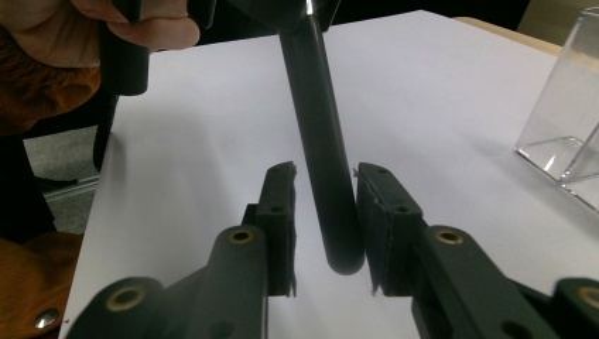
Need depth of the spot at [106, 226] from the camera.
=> 20.2cm.
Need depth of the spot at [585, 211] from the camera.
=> 19.0cm.
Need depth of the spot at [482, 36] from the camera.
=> 42.7cm.
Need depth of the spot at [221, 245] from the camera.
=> 6.6cm.
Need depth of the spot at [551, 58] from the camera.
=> 35.9cm.
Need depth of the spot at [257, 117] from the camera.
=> 29.7cm.
